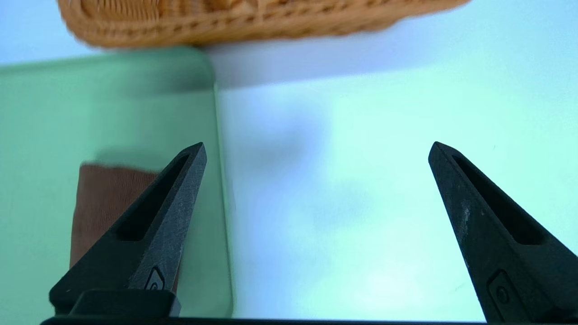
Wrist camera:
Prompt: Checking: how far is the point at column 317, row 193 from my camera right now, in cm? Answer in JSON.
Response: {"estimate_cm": 27.0}

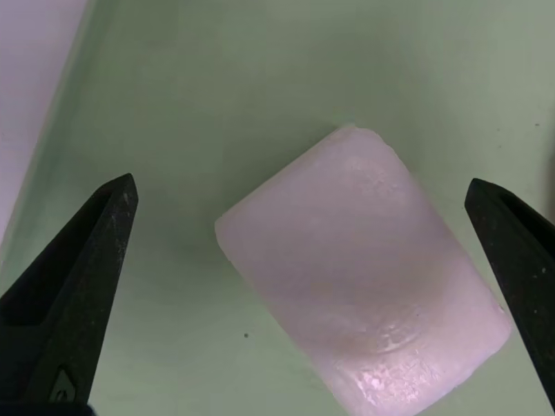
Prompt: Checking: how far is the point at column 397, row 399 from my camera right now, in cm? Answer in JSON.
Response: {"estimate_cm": 14.1}

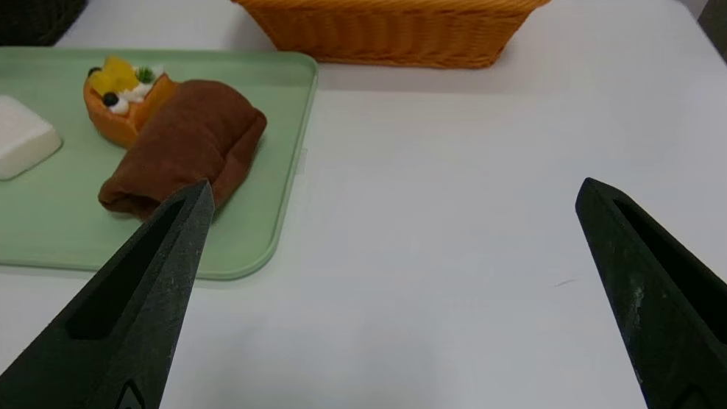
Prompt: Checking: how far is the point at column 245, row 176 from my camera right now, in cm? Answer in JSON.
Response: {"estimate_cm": 38.4}

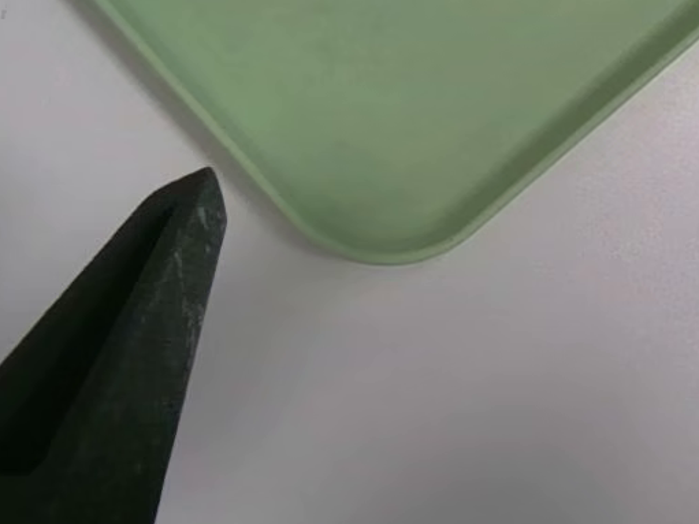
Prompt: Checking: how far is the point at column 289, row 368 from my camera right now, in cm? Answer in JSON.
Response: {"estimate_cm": 25.5}

